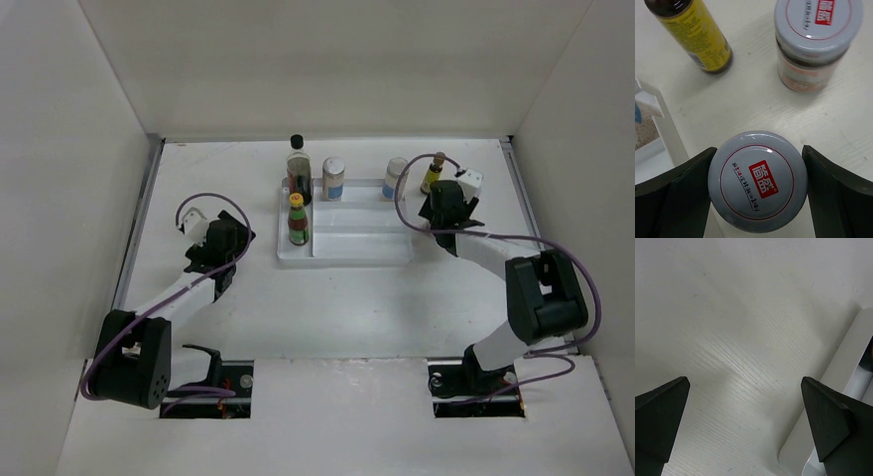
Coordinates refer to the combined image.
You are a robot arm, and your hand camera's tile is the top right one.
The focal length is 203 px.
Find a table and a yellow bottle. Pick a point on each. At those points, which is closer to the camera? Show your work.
Table: pixel (868, 133), depth ~ 21.5 cm
Yellow bottle: pixel (696, 36), depth ~ 16.7 cm
Depths: 16.7 < 21.5
Answer: yellow bottle
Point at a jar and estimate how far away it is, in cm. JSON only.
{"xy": [758, 180], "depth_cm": 10.9}
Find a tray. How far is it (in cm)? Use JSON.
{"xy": [667, 125], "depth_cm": 21.8}
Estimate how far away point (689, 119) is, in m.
0.236
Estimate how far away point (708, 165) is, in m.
0.122
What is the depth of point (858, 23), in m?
0.135
